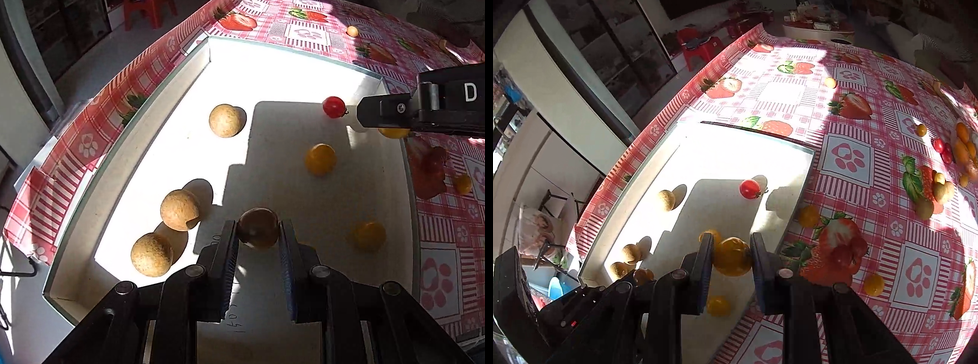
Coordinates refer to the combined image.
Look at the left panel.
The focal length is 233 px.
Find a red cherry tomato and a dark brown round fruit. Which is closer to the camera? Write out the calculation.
Red cherry tomato: pixel (334, 106), depth ≈ 20.0 cm
Dark brown round fruit: pixel (258, 227), depth ≈ 11.0 cm
Compare the depths: 11.0 < 20.0
Answer: dark brown round fruit
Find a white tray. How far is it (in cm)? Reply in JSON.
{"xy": [196, 72], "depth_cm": 23.1}
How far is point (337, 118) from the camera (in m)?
0.212
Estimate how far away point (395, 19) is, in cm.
51.5
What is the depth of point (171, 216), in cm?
12.3
